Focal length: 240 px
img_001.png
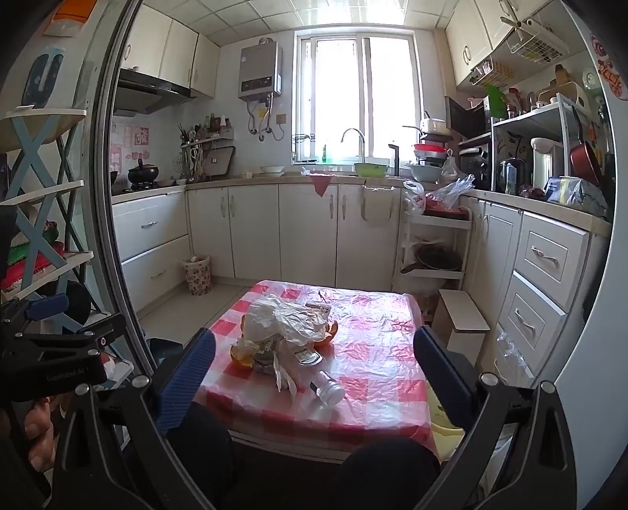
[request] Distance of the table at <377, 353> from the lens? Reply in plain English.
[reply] Close to 48.1 cm.
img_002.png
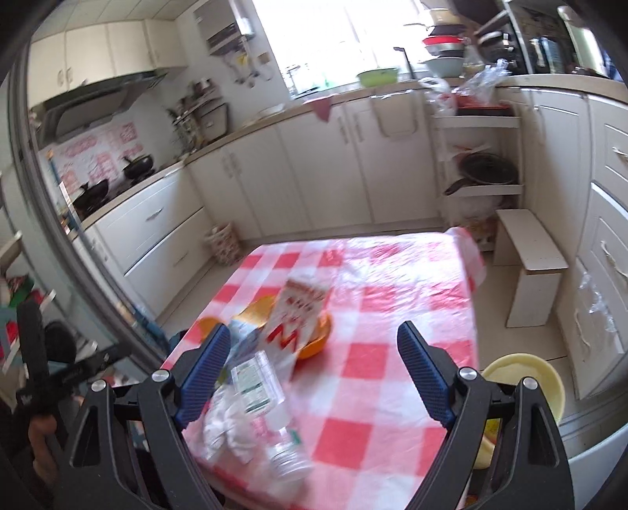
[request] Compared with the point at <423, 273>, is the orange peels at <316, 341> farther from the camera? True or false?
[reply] false
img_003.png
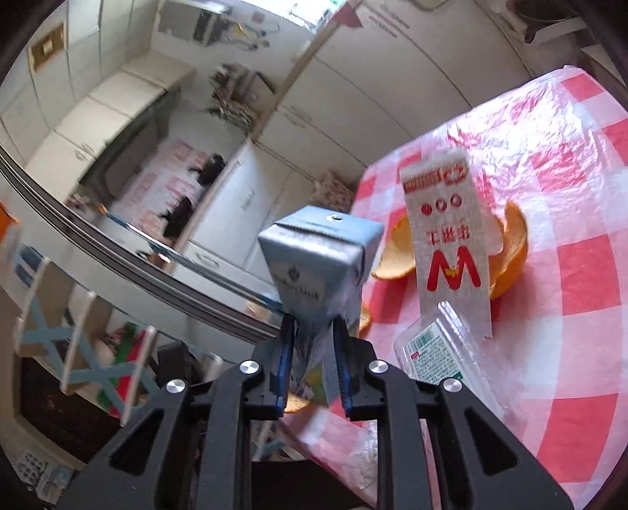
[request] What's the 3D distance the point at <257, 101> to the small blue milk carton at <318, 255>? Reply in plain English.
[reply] About 193.9 cm.
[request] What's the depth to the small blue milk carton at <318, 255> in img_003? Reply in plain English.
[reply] The depth is 8.6 cm.
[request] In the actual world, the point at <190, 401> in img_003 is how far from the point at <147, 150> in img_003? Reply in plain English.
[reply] It comes to 211.1 cm.
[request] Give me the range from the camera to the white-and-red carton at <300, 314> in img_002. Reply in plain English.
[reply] I'd estimate 33.4 cm.
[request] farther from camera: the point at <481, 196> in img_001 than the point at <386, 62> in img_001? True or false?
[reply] false
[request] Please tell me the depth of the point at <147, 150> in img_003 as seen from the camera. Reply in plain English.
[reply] Around 143.8 cm.
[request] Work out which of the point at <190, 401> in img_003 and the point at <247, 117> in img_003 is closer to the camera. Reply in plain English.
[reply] Closer: the point at <190, 401> in img_003
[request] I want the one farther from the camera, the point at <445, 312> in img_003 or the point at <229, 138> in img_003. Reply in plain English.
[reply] That's the point at <229, 138> in img_003.
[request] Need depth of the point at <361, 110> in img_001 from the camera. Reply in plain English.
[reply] Estimated at 170.9 cm.
